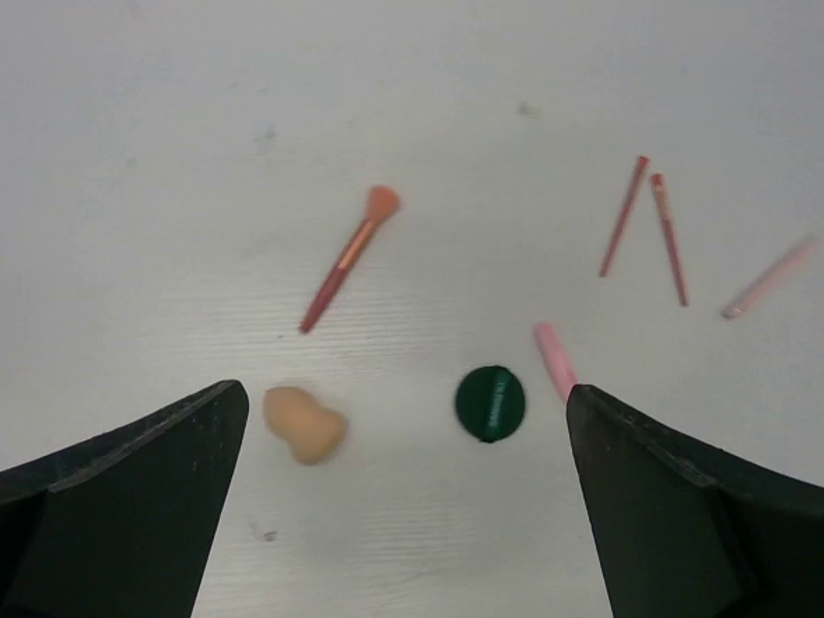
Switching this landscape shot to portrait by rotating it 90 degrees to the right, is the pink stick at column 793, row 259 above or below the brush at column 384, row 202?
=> below
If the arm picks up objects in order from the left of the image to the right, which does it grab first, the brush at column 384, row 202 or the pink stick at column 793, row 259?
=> the brush
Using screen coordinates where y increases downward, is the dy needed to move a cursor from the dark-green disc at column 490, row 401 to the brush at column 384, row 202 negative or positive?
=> negative
